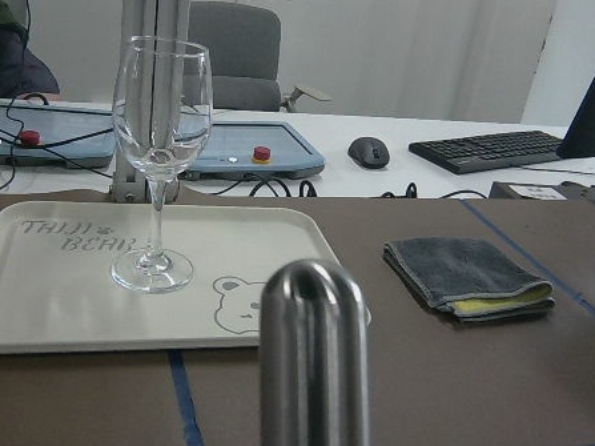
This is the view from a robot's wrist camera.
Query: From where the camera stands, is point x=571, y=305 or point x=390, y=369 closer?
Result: point x=390, y=369
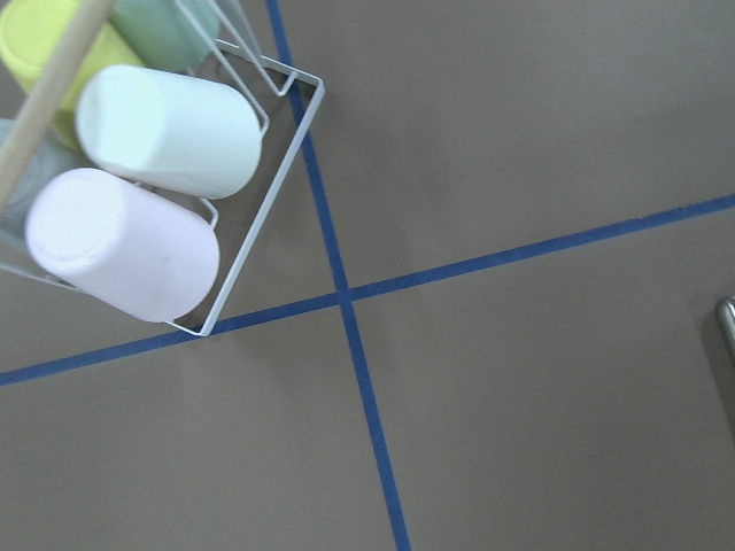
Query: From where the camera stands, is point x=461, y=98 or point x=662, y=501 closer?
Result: point x=662, y=501
